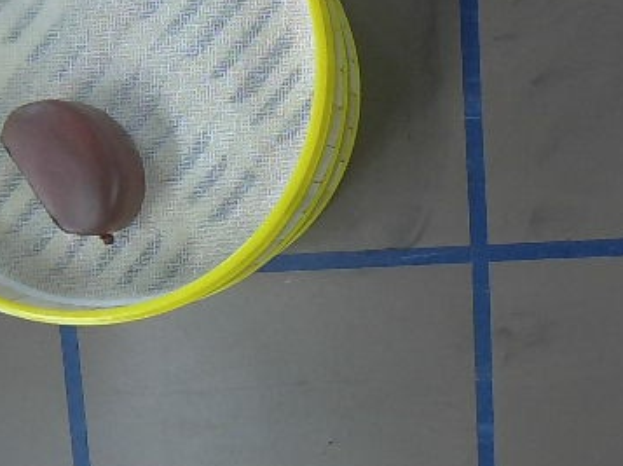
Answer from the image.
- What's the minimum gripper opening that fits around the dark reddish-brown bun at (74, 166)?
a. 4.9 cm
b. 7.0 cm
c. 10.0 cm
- a. 4.9 cm
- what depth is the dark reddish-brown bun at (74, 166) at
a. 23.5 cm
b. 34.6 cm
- b. 34.6 cm
